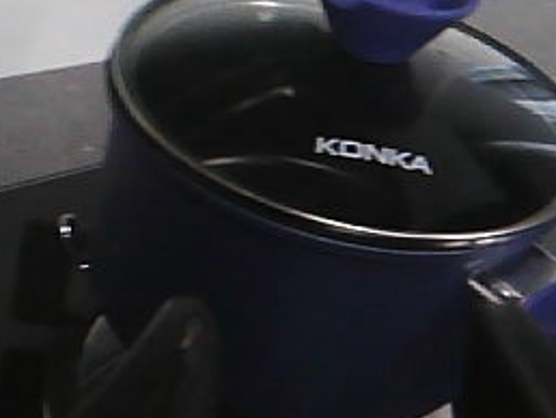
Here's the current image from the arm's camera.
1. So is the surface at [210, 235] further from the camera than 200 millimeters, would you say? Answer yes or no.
yes
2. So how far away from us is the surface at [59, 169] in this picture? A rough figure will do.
about 54 centimeters
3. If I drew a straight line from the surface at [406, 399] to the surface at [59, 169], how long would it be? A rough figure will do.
about 26 centimeters
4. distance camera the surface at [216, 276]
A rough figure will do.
about 32 centimeters
